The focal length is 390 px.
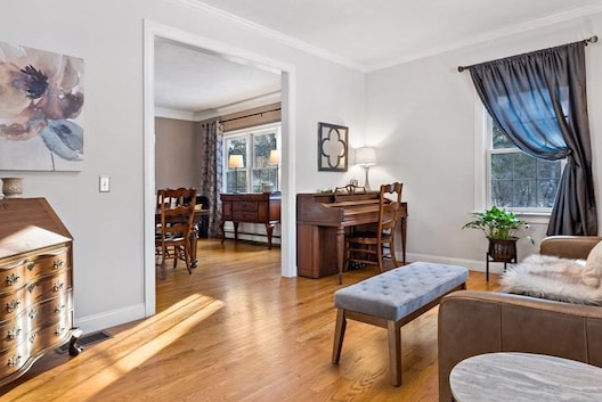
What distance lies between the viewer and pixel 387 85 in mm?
5203

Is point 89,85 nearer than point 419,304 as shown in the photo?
No

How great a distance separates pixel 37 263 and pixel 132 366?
775mm

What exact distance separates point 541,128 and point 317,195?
7.63 feet

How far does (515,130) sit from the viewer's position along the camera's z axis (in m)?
4.17

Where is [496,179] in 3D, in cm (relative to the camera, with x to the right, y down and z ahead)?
(217, -24, 450)

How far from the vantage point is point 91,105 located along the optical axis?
271 centimetres

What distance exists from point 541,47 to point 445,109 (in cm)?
109

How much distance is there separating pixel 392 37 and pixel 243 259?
133 inches

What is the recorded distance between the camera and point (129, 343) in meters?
2.53

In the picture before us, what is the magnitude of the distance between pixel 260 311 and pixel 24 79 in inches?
92.0

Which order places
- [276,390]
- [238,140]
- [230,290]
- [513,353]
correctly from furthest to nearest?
[238,140]
[230,290]
[276,390]
[513,353]

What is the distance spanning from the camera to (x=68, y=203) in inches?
103

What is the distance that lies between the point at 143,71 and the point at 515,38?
12.3 ft

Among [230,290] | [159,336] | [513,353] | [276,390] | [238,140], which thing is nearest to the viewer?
[513,353]

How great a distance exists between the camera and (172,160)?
310 inches

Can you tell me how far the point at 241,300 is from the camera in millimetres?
3516

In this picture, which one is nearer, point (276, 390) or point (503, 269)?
point (276, 390)

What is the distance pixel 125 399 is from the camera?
1.88m

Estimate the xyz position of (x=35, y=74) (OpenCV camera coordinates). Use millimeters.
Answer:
(-1711, -816, 2432)

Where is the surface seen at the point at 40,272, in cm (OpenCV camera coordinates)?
(-139, 38, 204)

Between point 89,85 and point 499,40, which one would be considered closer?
point 89,85

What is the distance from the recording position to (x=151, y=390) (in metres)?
1.96
